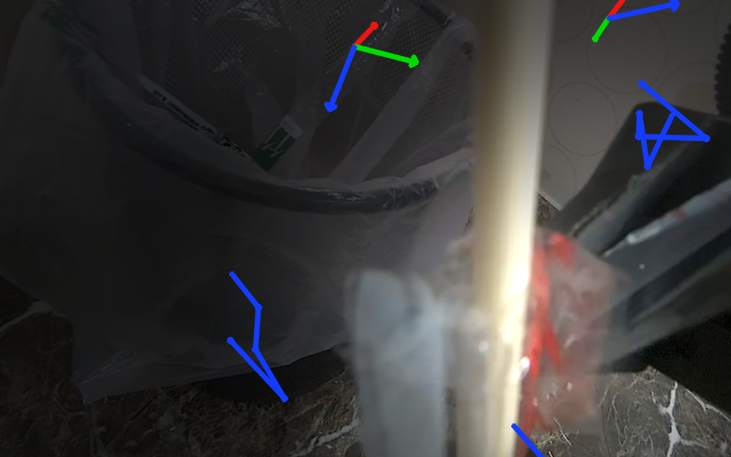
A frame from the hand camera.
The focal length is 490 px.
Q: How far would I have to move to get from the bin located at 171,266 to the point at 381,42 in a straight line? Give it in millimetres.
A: I'd say 212 mm.
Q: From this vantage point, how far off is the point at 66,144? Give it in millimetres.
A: About 248 mm from the camera.
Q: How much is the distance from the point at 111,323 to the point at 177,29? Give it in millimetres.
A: Best guess: 176 mm.
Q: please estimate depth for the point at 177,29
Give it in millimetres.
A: Close to 351 mm.
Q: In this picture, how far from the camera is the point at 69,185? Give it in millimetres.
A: The depth is 257 mm.
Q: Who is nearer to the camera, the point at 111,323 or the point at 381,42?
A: Pretty sure it's the point at 111,323.
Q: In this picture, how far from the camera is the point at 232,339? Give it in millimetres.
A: That's 304 mm.
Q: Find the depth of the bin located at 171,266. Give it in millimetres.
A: The camera is 261 mm from the bin located at 171,266.
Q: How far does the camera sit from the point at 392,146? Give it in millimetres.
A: Estimated at 388 mm.
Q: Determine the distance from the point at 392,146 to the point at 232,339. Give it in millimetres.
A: About 171 mm apart.
